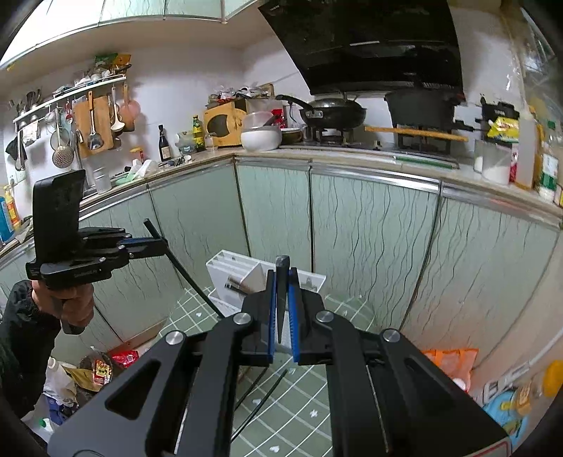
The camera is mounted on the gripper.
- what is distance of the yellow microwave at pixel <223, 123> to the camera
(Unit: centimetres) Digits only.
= 122.3
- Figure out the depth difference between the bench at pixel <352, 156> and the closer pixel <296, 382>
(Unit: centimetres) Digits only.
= 28.2
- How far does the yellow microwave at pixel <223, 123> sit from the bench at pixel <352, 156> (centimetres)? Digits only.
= 93.2
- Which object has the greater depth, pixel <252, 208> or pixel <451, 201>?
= pixel <252, 208>
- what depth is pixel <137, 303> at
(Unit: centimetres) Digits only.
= 80.8
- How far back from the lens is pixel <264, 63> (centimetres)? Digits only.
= 130.7
